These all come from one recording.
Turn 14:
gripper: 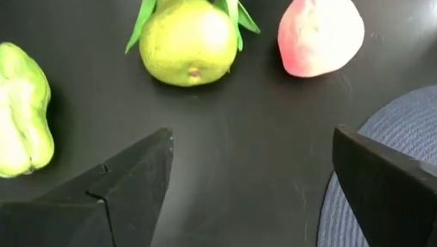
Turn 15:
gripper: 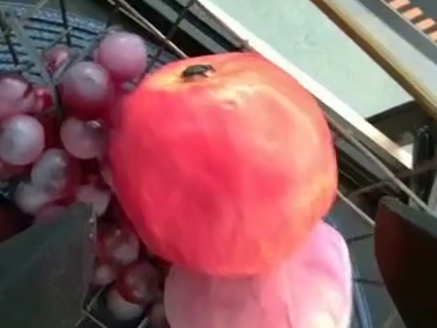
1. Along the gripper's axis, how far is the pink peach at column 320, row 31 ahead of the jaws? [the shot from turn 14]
About 13.8 cm.
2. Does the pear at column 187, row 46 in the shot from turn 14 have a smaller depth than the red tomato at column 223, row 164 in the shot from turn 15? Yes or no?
No.
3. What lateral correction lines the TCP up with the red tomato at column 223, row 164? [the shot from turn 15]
0.5 cm to the left.
